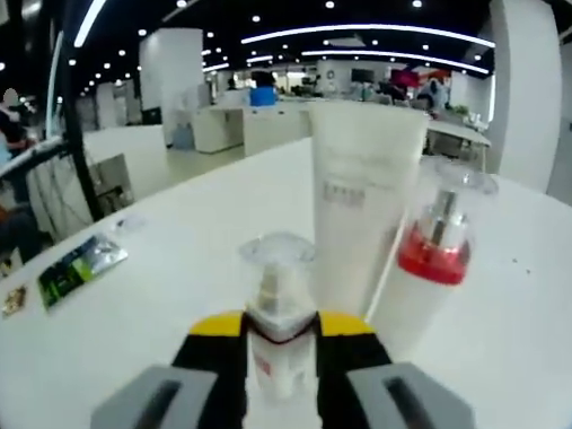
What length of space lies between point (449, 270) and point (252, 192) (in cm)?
42.6

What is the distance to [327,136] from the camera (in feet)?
0.366

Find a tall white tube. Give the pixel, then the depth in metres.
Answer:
(364,199), 0.112 metres

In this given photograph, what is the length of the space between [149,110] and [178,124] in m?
0.708

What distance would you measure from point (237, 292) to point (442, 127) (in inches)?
102.93

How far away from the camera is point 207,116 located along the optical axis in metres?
3.275

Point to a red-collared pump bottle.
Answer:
(432,250)

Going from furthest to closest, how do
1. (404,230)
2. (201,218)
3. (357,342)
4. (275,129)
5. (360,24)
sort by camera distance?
(360,24) > (275,129) > (201,218) > (404,230) > (357,342)

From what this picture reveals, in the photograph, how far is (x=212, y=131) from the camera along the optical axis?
3.416 metres

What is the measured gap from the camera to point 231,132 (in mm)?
3634

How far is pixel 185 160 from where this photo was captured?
3.290m

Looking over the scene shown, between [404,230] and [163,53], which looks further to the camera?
[163,53]

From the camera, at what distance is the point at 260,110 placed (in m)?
2.625

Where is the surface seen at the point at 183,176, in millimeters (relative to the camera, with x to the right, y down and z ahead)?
(-1259, -460, 2689)

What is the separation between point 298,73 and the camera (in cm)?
486.2

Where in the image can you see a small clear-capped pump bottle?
[278,300]

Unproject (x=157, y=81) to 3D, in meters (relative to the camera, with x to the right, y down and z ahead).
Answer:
(-2.299, -2.365, 3.293)

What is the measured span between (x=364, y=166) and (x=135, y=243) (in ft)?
1.158

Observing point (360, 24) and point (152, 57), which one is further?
point (360, 24)

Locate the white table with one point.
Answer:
(528, 312)

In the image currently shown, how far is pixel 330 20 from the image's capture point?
3585 mm

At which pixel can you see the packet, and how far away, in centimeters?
[82, 266], 24.9 centimeters
